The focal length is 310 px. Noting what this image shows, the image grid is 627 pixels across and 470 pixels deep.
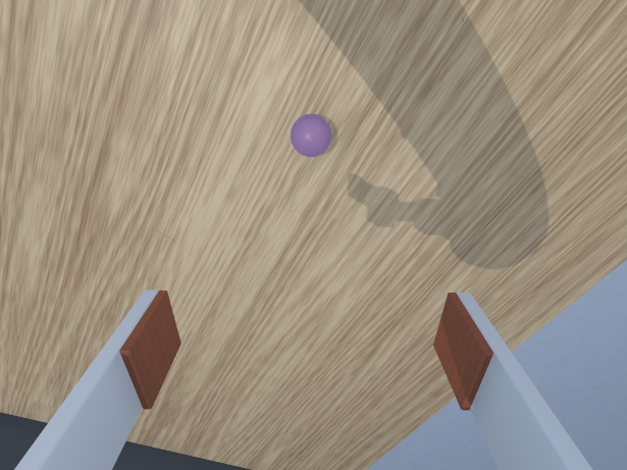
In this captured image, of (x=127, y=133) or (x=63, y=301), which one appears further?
(x=63, y=301)

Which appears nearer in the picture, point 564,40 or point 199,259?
point 564,40

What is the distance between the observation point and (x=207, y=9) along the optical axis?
0.262 meters

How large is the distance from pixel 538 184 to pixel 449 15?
21.0cm

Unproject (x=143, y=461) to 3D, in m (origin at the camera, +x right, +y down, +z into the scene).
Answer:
(-0.310, 0.411, 0.566)

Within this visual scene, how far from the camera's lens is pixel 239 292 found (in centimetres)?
41.4

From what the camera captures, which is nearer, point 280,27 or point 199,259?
point 280,27

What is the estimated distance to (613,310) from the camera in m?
1.736

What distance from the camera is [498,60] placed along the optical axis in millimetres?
291

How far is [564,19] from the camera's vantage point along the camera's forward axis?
0.908ft

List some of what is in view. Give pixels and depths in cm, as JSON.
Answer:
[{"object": "ball", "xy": [311, 135], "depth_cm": 27.9}]

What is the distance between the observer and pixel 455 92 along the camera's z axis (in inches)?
11.92

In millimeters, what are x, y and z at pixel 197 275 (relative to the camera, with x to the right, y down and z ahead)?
(-150, 53, 398)

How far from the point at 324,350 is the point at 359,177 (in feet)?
0.909

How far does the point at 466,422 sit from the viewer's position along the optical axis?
223.2 cm

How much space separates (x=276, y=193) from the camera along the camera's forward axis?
34.7cm

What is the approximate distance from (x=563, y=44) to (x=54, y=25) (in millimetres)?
454

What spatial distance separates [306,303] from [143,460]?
457 mm
